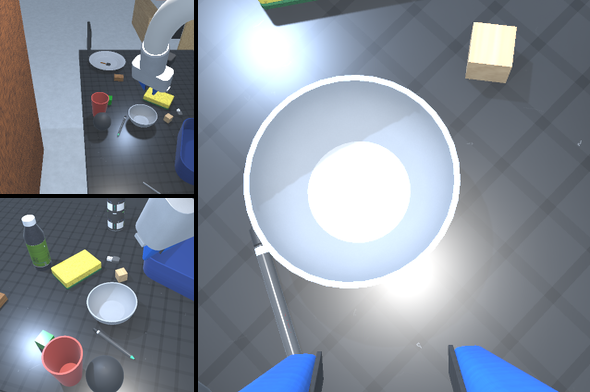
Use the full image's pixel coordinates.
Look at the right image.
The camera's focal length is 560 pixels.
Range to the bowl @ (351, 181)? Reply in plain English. Roughly 31.9 cm from the viewpoint.
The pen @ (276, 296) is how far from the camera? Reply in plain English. About 30.6 cm.
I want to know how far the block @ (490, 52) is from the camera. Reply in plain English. It's roughly 30.8 cm from the lens.
